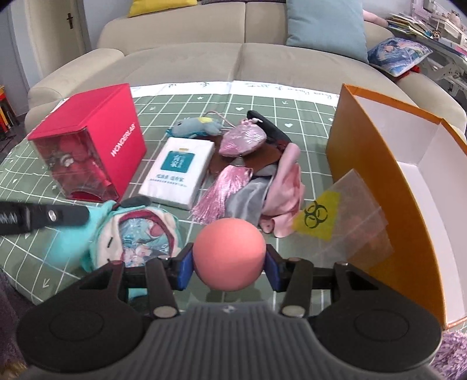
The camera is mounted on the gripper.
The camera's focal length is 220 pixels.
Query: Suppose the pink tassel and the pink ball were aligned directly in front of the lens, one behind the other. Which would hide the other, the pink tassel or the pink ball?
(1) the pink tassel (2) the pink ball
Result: 2
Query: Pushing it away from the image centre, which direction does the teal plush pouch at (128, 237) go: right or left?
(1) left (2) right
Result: 1
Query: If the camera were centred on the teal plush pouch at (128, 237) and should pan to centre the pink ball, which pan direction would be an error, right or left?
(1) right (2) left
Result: 2
